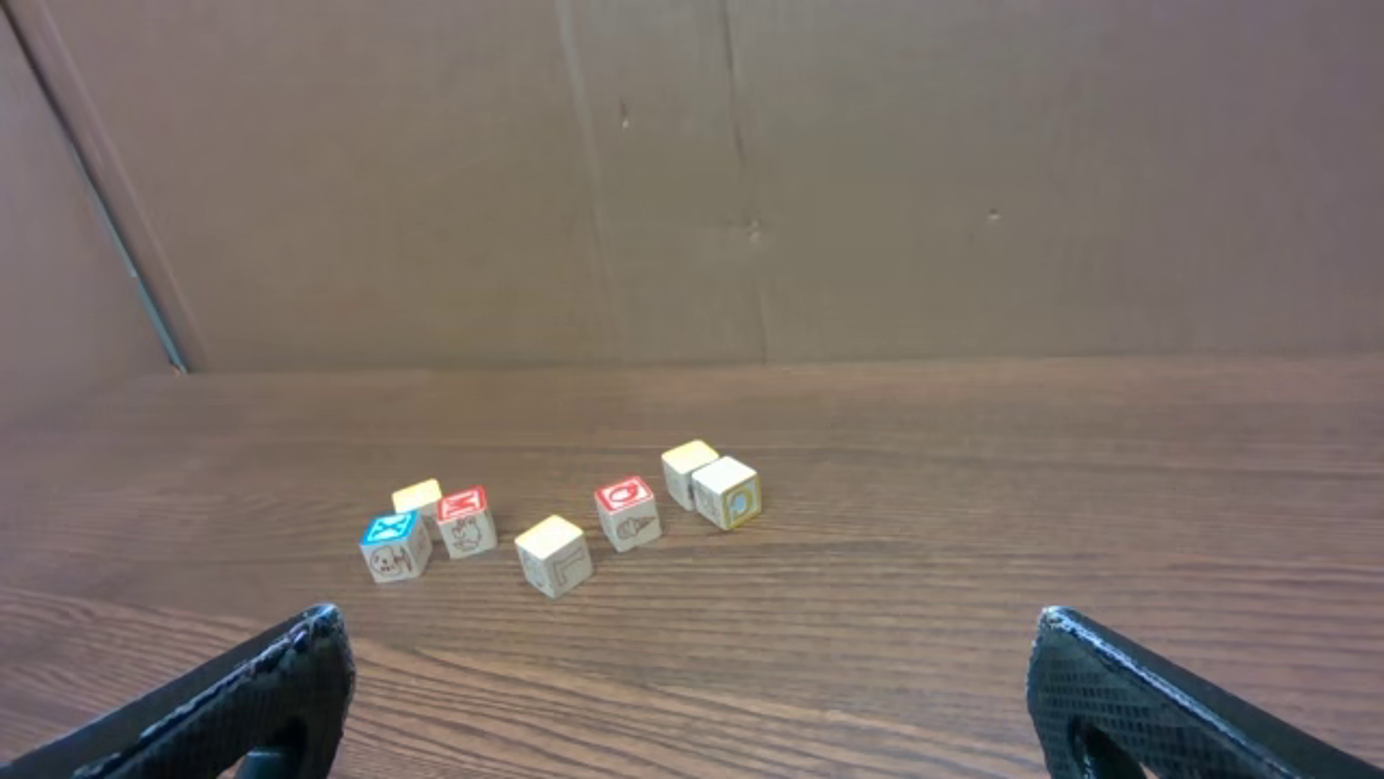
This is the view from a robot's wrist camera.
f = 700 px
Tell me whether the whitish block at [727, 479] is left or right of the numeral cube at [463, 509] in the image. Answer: right
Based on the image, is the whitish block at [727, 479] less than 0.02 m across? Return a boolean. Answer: false
